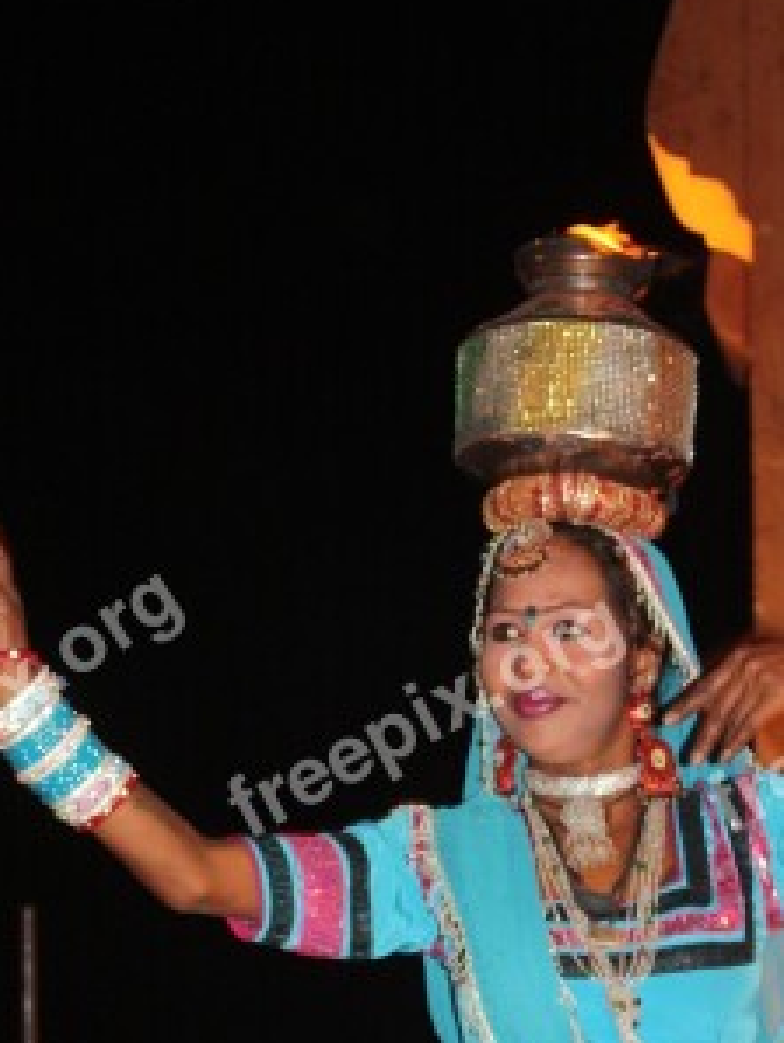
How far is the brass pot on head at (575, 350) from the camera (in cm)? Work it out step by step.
Edge pixels: (575, 230), (575, 476)
Real size ~ 26.1 cm
Apparent size = 476 - 230 = 246 px
Focal length ~ 3070 px
Depth = focal length * real size / apparent size = 3070 * 26.1 / 246 = 325.7 cm
